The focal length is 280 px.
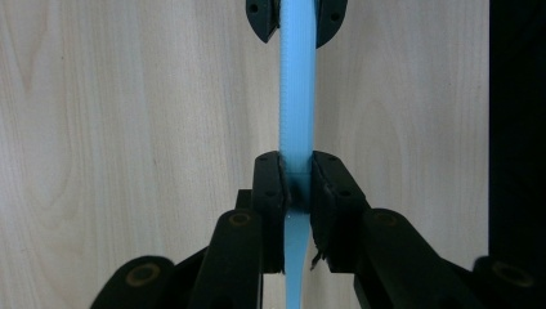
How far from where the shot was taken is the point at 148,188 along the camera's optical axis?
16.1cm

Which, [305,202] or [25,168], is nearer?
[305,202]

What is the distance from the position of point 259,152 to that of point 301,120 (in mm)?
76

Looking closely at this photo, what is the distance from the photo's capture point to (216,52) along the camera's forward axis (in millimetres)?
153

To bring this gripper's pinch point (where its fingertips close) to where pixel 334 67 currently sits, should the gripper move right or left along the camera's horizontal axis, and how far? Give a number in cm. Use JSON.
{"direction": "right", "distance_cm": 2.3}

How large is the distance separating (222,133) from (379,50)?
0.318 ft

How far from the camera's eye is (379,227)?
2.46 inches

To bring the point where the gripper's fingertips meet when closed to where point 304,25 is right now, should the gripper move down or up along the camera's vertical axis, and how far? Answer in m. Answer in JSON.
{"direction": "up", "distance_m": 0.044}

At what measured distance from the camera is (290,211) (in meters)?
0.09

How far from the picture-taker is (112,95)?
0.514 feet

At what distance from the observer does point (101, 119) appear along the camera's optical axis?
158mm

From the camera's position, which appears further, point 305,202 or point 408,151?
point 408,151

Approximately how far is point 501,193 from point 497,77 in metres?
0.07

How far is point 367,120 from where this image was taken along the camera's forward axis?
0.15 metres

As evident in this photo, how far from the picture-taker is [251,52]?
0.15m

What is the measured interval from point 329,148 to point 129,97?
116 mm

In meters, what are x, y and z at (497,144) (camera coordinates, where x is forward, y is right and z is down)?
(0.155, 0.127, -0.005)

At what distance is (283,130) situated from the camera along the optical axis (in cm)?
8.5

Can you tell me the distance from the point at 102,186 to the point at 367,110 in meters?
0.16

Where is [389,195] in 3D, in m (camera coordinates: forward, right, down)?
(0.157, 0.067, 0.023)

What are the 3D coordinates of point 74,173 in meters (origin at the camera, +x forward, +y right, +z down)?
(0.162, -0.115, 0.011)

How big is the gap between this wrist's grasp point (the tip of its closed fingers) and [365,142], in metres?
0.06

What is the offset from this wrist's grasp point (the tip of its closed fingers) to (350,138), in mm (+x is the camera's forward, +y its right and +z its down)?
(43, 33, -15)

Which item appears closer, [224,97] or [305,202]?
[305,202]

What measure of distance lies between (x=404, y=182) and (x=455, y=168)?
29 mm
